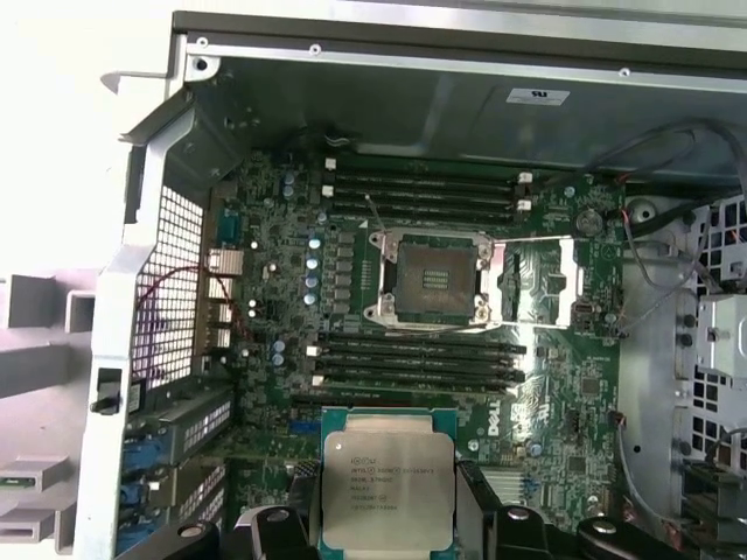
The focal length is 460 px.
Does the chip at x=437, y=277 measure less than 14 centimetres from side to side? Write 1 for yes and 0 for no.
1
